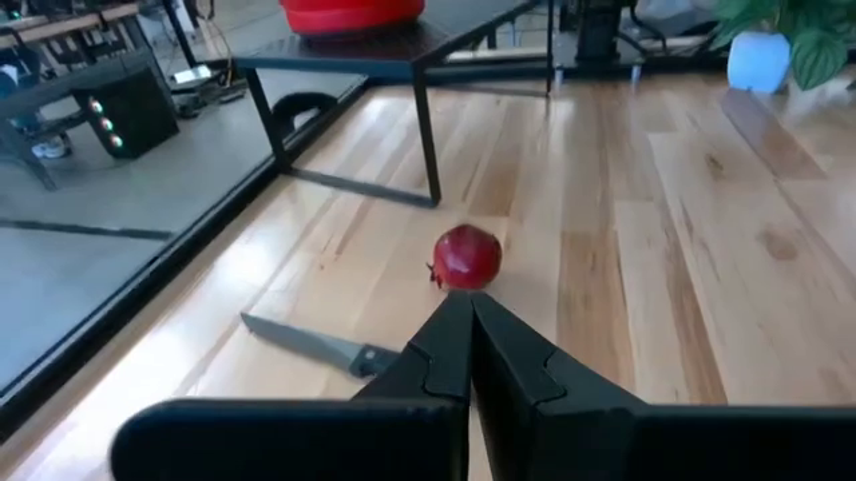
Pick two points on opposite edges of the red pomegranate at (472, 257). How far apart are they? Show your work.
Physical span ≈ 4.6 cm
Endpoints: (434, 253), (500, 260)
Span in the image = √((500 − 434)² + (260 − 253)²) = 66 px
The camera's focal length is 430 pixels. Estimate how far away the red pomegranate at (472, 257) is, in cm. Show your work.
Depth = focal length × physical span ÷ span in the image = 430 × 4.6 ÷ 66 = 30.0 cm
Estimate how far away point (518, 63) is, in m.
0.692
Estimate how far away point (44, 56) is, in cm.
277.5
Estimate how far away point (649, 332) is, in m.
0.267
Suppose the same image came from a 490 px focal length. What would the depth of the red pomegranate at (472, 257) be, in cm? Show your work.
Depth = focal length × physical span ÷ span in the image = 490 × 4.6 ÷ 66 = 34.2 cm
